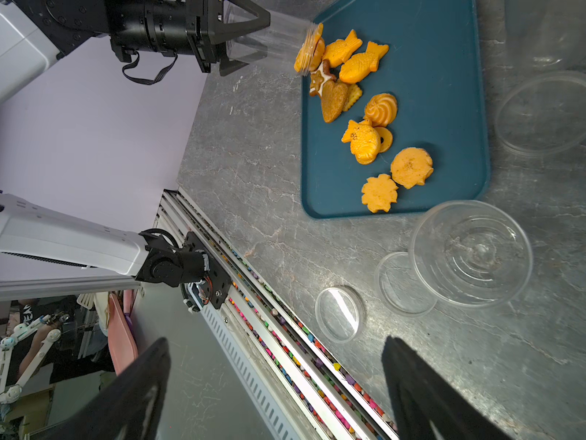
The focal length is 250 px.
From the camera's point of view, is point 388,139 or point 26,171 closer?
point 388,139

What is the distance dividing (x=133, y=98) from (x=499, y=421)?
783 mm

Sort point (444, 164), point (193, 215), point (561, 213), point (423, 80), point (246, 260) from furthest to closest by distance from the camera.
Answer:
point (193, 215), point (246, 260), point (423, 80), point (444, 164), point (561, 213)

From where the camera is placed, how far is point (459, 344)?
10.15 inches

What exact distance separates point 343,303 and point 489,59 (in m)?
0.296

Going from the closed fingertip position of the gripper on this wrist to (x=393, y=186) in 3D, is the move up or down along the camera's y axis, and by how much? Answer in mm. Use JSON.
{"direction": "up", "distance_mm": 84}

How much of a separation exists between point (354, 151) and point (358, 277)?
150mm

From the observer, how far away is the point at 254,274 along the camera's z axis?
0.478 metres

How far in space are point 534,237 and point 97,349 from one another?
1526 millimetres

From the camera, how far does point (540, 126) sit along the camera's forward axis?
234mm

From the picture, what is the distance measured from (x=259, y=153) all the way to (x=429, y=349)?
376 mm

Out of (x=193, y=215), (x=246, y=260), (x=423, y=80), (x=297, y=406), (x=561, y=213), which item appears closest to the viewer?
(x=561, y=213)

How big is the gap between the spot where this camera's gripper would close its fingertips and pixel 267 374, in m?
0.365

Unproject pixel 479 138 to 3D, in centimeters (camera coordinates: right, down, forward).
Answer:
(18.5, -7.6, 25.8)

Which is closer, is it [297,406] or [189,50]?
[189,50]

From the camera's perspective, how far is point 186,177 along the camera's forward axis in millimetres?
648

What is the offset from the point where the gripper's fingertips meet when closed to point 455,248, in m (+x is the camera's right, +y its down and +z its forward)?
(0.170, -0.021, 0.169)

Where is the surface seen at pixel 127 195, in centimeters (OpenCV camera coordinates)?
(-45.7, -6.2, 64.5)

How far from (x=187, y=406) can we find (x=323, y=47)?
2.326 ft

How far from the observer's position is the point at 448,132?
275 mm

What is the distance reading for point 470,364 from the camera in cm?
25.2

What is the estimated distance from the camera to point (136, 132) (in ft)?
1.940

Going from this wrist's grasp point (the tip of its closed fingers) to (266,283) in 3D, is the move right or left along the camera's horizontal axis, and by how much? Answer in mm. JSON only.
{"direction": "left", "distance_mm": 40}

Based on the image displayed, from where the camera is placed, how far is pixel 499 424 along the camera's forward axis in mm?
236

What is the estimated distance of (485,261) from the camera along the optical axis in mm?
250

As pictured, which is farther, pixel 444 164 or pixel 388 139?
pixel 388 139

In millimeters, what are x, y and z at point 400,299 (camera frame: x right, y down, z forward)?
(122, 84, 295)
